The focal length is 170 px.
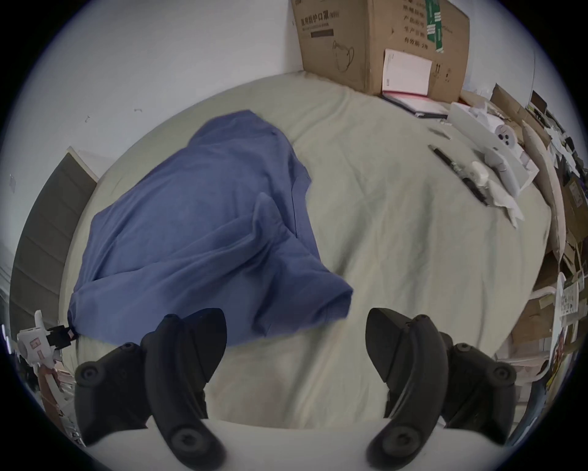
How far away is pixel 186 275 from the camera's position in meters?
0.20

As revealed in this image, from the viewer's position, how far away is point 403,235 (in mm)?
155

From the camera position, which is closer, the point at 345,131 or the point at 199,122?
the point at 345,131

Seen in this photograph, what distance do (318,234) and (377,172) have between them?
121 millimetres

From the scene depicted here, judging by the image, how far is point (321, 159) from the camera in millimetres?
226

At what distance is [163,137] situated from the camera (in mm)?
451

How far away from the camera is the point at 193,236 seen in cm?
19.4

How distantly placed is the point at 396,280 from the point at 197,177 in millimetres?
315

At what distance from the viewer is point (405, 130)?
0.25 metres

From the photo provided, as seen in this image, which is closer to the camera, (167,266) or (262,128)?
(167,266)

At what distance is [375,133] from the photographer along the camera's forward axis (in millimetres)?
247

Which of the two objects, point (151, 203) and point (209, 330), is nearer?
point (209, 330)

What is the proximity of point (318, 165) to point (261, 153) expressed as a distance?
0.09 metres

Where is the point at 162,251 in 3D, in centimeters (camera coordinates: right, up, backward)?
(-18.0, -2.1, -19.3)

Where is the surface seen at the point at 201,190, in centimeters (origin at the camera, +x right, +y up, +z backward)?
(-14.0, 6.9, -23.5)

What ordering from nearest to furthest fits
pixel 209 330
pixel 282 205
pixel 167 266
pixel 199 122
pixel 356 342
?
pixel 209 330 → pixel 356 342 → pixel 282 205 → pixel 167 266 → pixel 199 122

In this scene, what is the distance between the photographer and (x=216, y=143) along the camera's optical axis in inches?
11.33

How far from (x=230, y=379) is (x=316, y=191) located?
21.6 cm

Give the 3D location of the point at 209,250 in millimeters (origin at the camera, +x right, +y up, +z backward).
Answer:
(-110, -18, -209)

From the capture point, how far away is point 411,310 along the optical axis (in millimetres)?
120

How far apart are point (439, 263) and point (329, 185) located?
15.3 cm

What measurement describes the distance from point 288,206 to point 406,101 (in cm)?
45.8

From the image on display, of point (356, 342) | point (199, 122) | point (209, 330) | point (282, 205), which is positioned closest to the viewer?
point (209, 330)
